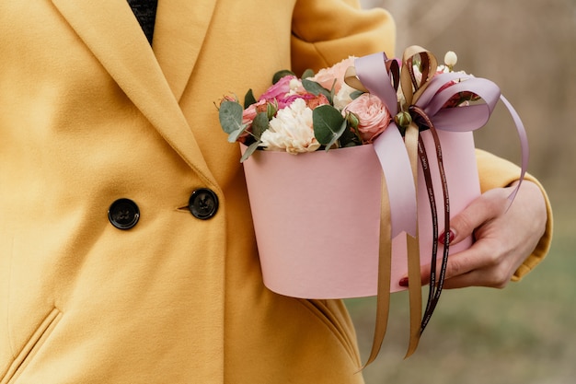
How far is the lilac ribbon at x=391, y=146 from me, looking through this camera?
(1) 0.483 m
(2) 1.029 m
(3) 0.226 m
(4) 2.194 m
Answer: 2
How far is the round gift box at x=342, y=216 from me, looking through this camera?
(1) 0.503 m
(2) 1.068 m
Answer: 2
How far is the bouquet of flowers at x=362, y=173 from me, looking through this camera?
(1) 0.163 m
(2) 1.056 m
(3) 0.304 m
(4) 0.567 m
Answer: 2
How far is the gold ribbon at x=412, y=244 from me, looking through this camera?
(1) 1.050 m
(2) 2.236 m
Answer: 1
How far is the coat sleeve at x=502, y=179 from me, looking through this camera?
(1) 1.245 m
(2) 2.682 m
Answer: 1
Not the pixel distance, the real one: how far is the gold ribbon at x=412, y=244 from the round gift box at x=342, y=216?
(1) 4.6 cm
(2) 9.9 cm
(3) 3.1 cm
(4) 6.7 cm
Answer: 4
